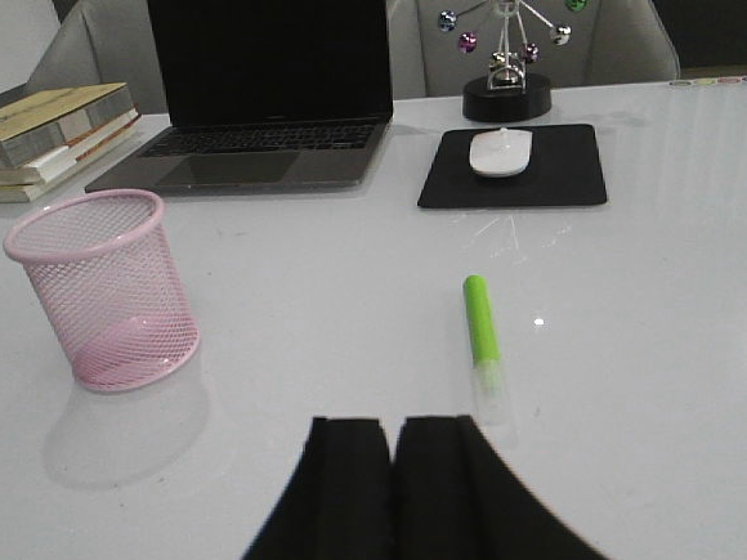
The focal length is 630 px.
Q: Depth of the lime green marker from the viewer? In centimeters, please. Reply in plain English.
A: Seen from the camera, the lime green marker lies at a depth of 37.0 centimetres.
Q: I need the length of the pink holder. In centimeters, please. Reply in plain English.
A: The maximum extent of the pink holder is roughly 12.8 centimetres.
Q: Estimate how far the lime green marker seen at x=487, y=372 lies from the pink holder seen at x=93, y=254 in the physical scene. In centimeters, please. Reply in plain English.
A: Going straight from the pink holder seen at x=93, y=254 to the lime green marker seen at x=487, y=372 covers 22.9 centimetres.
